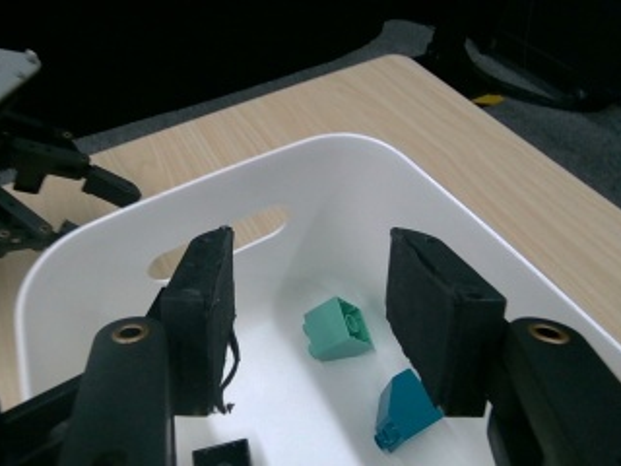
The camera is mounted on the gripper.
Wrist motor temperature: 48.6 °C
What is the distance between the camera and the spot at pixel (443, 290)? Report lengths in centimeters. Number only.
7.6
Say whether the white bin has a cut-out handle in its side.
Yes, it does.
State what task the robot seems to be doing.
It seems to be picking toy bricks out of a white bin.
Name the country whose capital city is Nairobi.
Kenya
Which of the two, the spot at pixel (65, 338) or the mint-green toy brick seen at (340, 327), is further from the camera?
mint-green toy brick seen at (340, 327)
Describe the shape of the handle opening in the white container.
It is a long slot with rounded ends.
Find the distance between the spot at pixel (455, 39) and the camera. Report lengths in centimeters. Number only.
142.0
Determine whether the teal-blue toy brick seen at (406, 408) is positioned at a distance of less than 10 cm from the camera.
No
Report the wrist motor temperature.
The wrist motor temperature is 48.6 °C.
